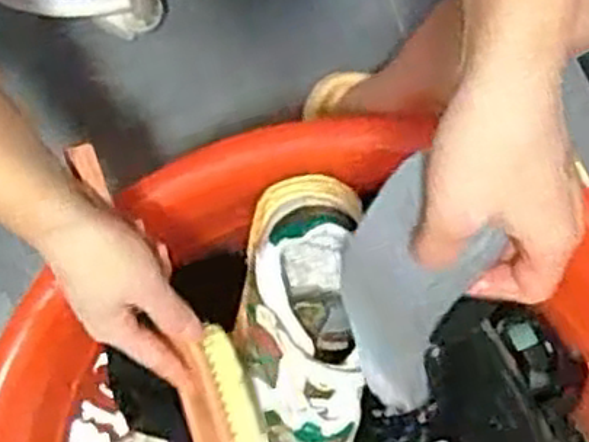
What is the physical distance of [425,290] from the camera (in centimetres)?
46.8

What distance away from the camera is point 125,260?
52.7 centimetres

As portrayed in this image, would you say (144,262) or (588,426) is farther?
(588,426)

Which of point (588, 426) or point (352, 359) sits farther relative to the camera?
point (588, 426)

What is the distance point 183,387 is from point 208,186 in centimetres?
14.2

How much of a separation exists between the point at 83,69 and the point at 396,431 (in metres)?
0.371

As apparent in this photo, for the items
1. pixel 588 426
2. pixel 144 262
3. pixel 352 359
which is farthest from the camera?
pixel 588 426

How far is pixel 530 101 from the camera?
38.7 centimetres

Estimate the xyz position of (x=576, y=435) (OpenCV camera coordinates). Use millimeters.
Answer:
(202, 153, 746)

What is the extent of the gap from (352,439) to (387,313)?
7.00 inches

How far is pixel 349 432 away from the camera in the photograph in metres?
0.657

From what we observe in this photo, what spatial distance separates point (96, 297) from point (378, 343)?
0.515 feet

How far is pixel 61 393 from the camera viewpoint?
69.7cm

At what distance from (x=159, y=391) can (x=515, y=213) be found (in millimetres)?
360

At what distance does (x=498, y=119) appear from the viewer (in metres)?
0.391

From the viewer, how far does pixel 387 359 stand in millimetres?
545

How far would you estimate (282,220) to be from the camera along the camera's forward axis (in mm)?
617

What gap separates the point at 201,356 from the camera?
1.890 feet

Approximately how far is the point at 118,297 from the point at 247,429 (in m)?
0.127

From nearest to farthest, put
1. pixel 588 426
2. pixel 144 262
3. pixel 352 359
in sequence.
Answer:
pixel 144 262, pixel 352 359, pixel 588 426

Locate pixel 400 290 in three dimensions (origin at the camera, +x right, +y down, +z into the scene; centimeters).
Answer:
(5.1, 3.3, 48.6)

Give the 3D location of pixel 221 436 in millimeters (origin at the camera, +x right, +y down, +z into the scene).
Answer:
(-45, 129, 589)
